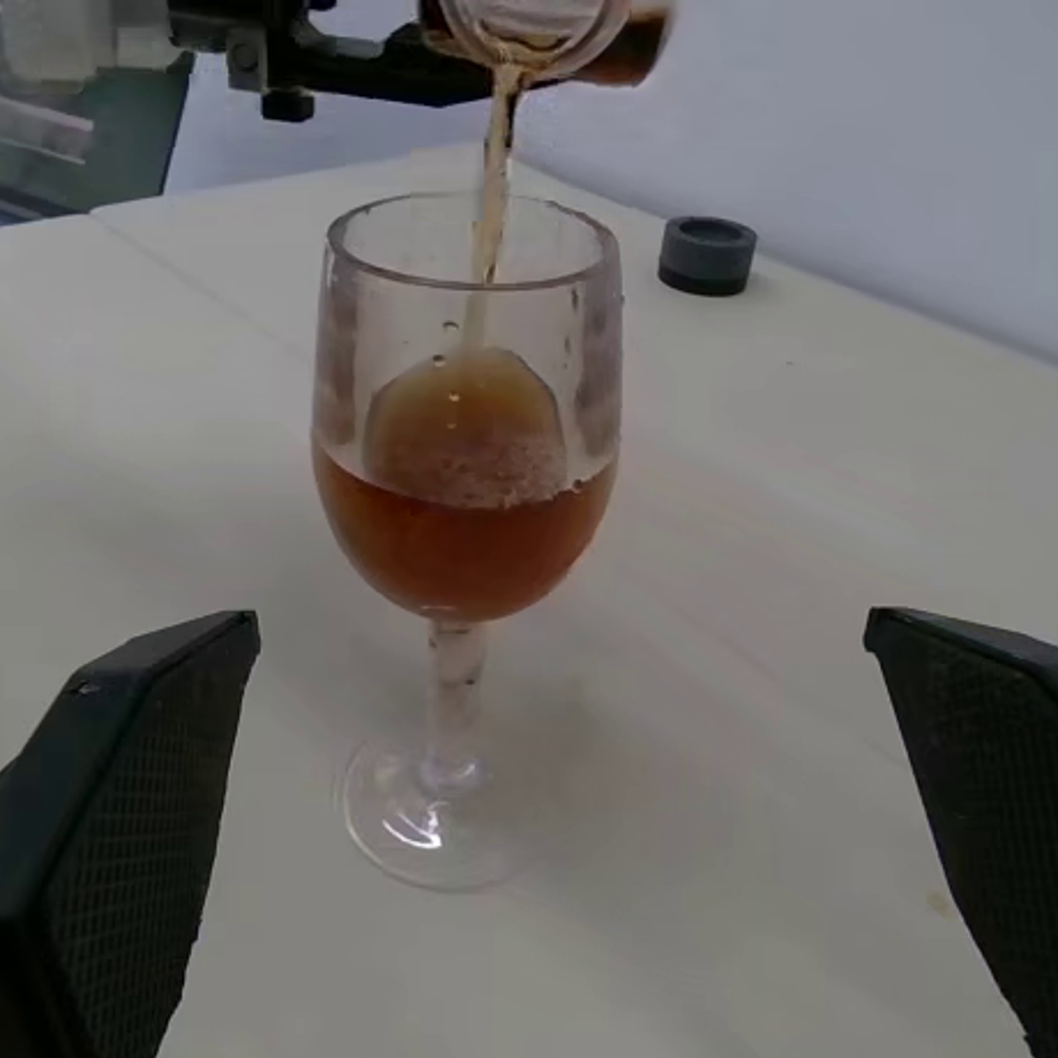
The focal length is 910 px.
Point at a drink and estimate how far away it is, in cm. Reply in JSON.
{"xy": [455, 512], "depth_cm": 18.8}
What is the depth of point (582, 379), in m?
0.187
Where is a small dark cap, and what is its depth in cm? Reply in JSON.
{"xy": [706, 254], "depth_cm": 62.2}
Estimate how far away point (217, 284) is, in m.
0.602
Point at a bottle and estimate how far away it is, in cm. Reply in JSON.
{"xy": [584, 40], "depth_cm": 18.9}
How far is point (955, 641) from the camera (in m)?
0.086
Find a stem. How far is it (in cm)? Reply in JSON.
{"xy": [450, 773], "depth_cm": 29.3}
